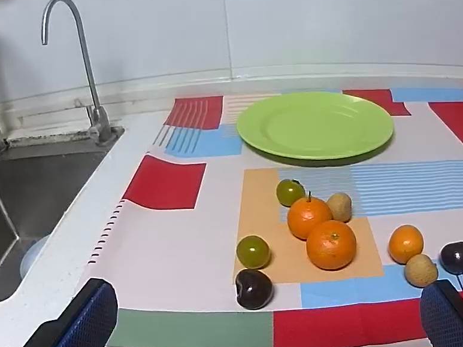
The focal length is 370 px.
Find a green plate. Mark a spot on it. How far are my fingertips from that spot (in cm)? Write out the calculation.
Where the fingertips would meet: pixel (267, 273), depth ≈ 13.1 cm
Green plate: pixel (303, 126), depth ≈ 52.2 cm
Forward = object depth − fingertip depth = 52.2 − 13.1 = 39.1 cm
Right of the fingertips ≈ 5.2 cm
Down from the fingertips ≈ -10.8 cm
Distance = √(forward² + right² + down²) = √(39.1² + 5.2² + (-10.8)²) = 40.9 cm
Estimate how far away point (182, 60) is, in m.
0.60
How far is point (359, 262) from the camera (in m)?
0.30
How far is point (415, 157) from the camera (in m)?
0.44
